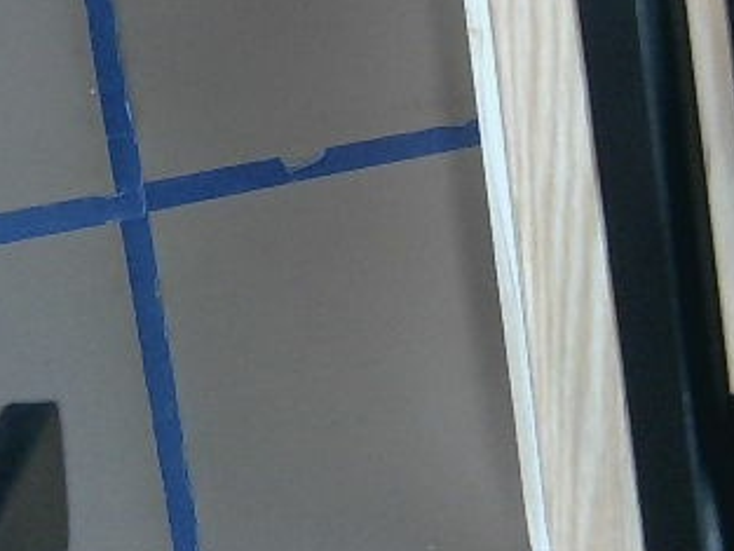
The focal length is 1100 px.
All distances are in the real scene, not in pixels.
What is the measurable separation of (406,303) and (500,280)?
39 millimetres

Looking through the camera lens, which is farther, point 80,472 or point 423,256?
point 423,256

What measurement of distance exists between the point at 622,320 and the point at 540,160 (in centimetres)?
7.9

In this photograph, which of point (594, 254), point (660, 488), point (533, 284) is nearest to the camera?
point (660, 488)

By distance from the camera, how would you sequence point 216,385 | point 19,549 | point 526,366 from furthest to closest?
point 526,366
point 216,385
point 19,549

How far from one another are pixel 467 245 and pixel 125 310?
0.130 meters

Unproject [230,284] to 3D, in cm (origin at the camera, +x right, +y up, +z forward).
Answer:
(-4.7, -0.3, 37.9)

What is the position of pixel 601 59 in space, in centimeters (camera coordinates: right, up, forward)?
(2.9, 2.7, 13.6)

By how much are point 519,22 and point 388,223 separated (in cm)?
18.6

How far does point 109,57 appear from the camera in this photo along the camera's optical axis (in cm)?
34.6

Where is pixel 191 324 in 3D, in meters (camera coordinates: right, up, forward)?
(-0.060, -0.017, 0.376)

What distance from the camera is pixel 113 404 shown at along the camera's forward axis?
37.0cm

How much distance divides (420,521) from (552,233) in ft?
0.769

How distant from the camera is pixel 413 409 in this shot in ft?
1.375

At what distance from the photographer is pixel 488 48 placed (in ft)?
1.288

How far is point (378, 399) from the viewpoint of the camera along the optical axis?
41.2 centimetres

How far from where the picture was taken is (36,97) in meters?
0.339

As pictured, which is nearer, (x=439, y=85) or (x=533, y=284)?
(x=533, y=284)

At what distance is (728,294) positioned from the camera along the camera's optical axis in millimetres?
171

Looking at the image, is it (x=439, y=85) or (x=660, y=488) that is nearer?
(x=660, y=488)

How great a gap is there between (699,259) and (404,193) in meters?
0.268

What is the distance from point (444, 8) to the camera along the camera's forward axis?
15.42 inches

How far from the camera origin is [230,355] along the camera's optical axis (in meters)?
0.384
